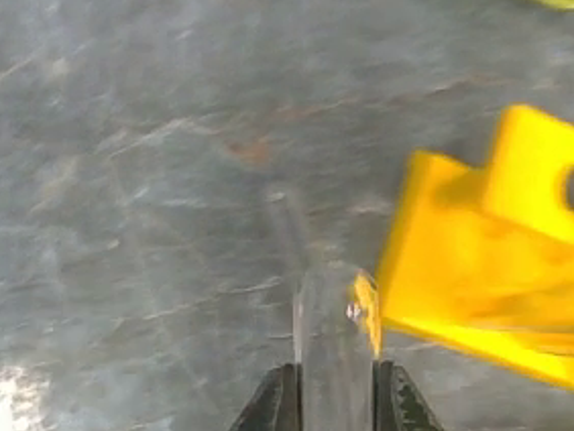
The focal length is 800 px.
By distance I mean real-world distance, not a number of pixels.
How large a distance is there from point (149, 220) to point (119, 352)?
0.054m

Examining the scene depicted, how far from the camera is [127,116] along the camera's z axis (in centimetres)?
33.1

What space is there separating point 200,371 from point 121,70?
125 millimetres

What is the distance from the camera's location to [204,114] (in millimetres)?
337

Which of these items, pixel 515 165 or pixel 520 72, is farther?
pixel 520 72

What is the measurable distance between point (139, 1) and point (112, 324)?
0.432 feet

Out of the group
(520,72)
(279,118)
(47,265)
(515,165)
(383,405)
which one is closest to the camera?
(383,405)

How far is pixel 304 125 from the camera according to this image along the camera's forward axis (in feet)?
1.129

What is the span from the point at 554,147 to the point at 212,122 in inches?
5.54

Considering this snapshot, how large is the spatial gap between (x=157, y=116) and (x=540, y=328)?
0.178 meters

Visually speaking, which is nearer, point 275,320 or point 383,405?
point 383,405

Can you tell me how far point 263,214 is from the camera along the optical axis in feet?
1.102

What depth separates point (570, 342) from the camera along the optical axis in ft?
1.025

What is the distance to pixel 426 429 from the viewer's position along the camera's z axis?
106 millimetres

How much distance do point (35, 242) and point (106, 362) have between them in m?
0.054

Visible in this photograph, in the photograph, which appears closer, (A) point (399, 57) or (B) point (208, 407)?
(B) point (208, 407)

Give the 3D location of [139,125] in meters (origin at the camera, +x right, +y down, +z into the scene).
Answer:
(-0.059, -0.036, 0.331)

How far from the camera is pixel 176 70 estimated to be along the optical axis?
33.7 cm

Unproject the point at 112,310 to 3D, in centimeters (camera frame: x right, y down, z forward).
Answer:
(-6.8, 3.8, 31.9)

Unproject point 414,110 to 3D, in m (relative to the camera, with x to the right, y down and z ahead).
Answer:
(0.056, -0.046, 0.354)

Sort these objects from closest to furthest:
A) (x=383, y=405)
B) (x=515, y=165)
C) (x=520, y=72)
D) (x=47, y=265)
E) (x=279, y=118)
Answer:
(x=383, y=405) → (x=515, y=165) → (x=47, y=265) → (x=279, y=118) → (x=520, y=72)

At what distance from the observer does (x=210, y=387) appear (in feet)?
1.056

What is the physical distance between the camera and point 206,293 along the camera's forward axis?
0.327 m
